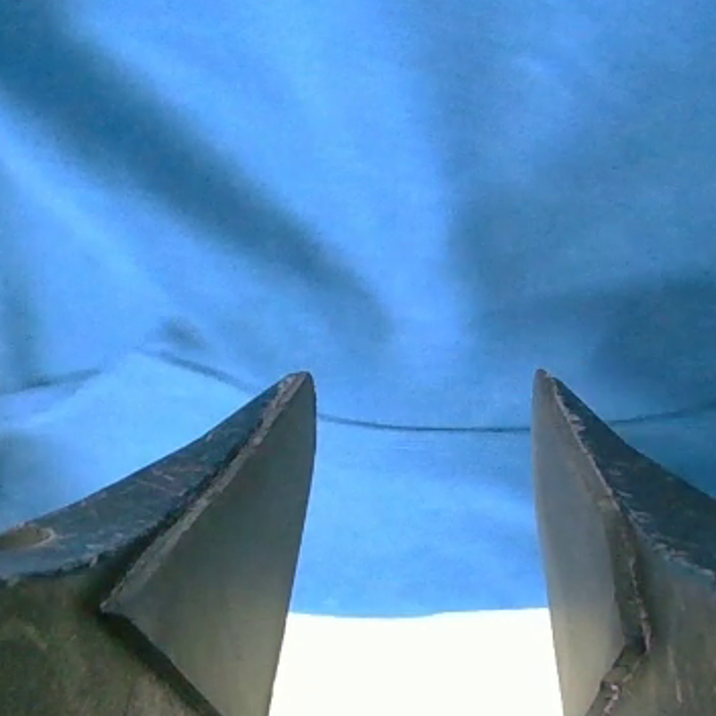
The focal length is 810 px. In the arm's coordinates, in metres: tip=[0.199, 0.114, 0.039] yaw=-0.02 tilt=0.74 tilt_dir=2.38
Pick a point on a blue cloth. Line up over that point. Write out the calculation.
Blue cloth: at (684, 115)
Going straight down, the gripper lands at: (506, 335)
Error right in the picture ≈ 0.034 m
Error up in the picture ≈ 0.051 m
Picture right, in the arm's axes = (cos(yaw), sin(yaw)) = (cos(-0.02), sin(-0.02)) = (1.000, -0.020)
Picture up, in the arm's axes = (-sin(yaw), cos(yaw)) = (0.020, 1.000)
Move = error right * picture right + error up * picture up = 0.034 * (1.000, -0.020) + 0.051 * (0.020, 1.000) = (0.035, 0.050) m
Goal = tip + move = (0.199, 0.114) + (0.035, 0.050) = (0.234, 0.164) m
Length of the move = sqrt(0.035^2 + 0.050^2) = 0.061 m
Lined up before moving (within 0.02 m)? 0.061 >= 0.02, so no
